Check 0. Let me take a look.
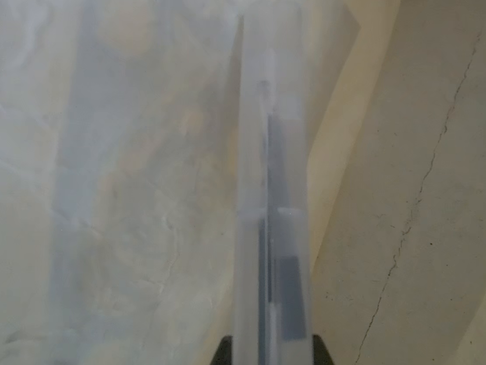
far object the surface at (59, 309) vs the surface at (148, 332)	surface at (148, 332)
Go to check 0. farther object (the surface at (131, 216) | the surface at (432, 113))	surface at (432, 113)
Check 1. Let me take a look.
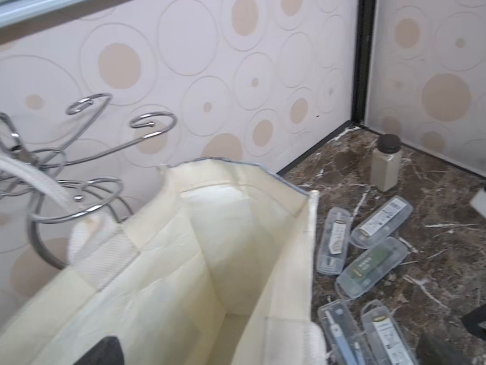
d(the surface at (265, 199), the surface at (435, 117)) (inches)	23.6
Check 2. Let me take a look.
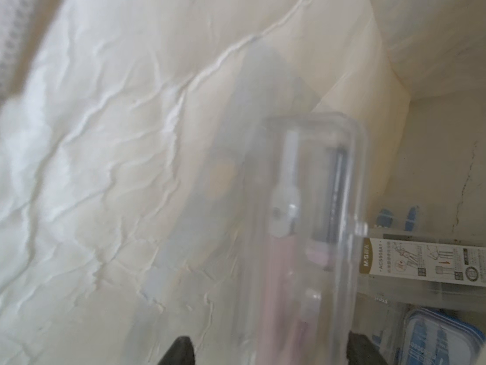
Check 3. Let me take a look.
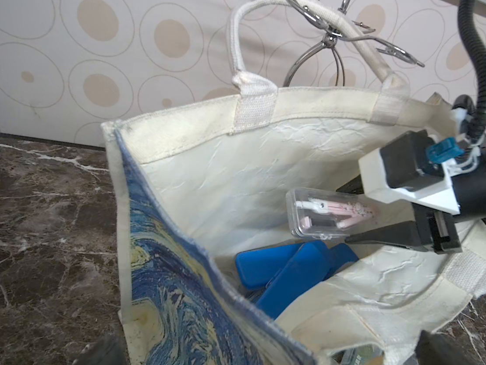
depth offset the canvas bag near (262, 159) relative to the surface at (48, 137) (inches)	-12.4
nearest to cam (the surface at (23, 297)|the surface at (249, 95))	surface at (249, 95)
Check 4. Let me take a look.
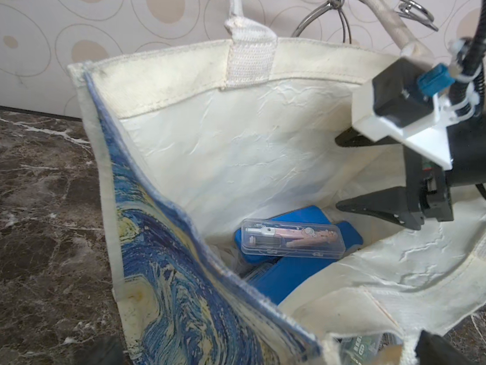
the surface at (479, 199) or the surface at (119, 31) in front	surface at (479, 199)
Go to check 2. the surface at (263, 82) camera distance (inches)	4.3
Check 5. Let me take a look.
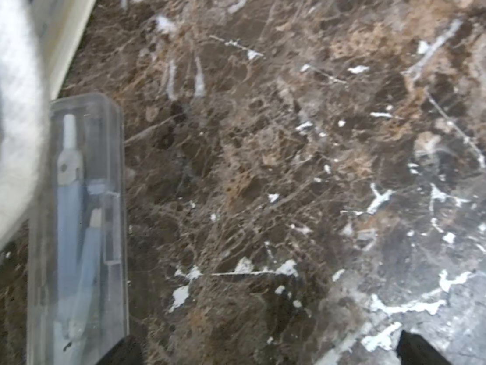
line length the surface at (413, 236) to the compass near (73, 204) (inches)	6.9
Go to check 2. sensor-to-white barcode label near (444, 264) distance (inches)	7.6
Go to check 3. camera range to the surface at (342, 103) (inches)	10.6
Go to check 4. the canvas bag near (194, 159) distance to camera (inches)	9.3
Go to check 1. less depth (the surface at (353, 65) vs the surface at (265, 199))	surface at (265, 199)
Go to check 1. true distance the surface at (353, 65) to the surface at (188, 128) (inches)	18.4
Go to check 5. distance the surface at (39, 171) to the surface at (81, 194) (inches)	2.8
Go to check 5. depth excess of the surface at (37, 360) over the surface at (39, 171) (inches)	2.6
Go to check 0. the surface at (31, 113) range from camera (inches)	2.7
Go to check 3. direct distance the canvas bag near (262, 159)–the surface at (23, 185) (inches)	16.1
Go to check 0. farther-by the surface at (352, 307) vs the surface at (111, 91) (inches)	6.0
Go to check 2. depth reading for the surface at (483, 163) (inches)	8.3
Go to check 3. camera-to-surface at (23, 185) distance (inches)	19.2
